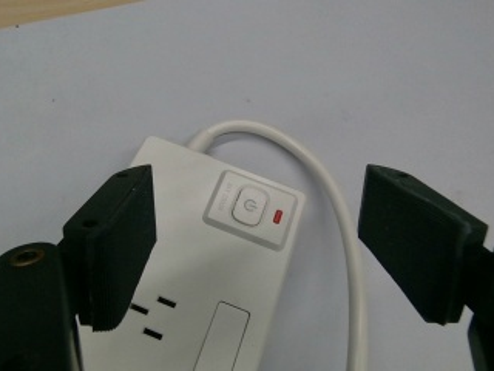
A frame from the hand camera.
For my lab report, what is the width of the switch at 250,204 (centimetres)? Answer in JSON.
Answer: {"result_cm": 1.3}
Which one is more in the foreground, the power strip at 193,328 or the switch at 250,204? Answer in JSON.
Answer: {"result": "power strip"}
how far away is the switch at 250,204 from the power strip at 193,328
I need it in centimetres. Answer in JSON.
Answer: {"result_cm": 5.8}
